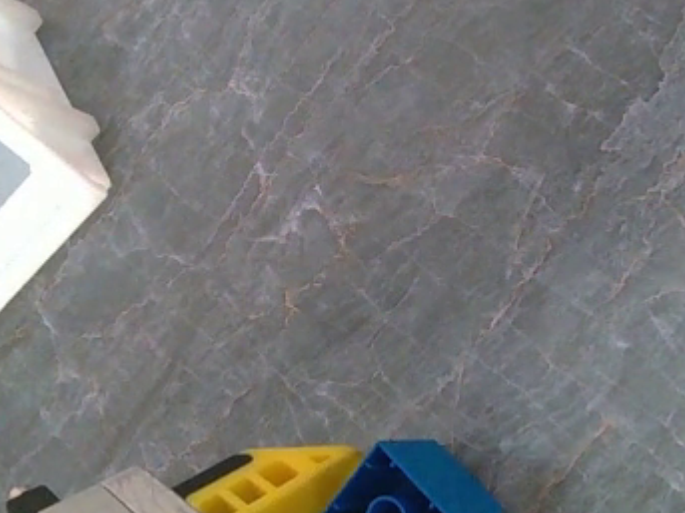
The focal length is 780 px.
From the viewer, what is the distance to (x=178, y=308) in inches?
13.08

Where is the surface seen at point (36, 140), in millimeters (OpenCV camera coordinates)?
(-124, -47, 319)

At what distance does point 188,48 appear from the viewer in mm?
360

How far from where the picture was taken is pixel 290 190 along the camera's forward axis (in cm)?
31.3

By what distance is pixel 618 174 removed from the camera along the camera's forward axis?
0.801 ft

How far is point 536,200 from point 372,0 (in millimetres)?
111

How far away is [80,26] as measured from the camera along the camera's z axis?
1.333 ft

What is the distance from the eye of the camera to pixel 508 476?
245 mm

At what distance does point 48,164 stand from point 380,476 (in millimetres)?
191

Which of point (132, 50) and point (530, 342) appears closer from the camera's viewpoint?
point (530, 342)

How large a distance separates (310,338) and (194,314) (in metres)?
0.060

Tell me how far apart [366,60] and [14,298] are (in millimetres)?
215

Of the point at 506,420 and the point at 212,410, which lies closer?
the point at 506,420

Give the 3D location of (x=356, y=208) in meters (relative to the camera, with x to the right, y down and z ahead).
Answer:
(0.005, -0.018, 0.294)

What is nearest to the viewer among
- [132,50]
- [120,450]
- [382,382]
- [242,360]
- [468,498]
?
[468,498]

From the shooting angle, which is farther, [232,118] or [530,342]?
[232,118]

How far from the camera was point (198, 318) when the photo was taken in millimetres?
325

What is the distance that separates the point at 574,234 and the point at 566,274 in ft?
0.043

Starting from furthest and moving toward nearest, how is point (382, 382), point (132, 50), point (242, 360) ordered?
1. point (132, 50)
2. point (242, 360)
3. point (382, 382)

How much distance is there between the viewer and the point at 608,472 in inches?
9.02

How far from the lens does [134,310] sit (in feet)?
1.134

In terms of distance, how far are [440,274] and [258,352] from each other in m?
0.081

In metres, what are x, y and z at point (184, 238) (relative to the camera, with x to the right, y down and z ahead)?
(-0.068, -0.008, 0.338)
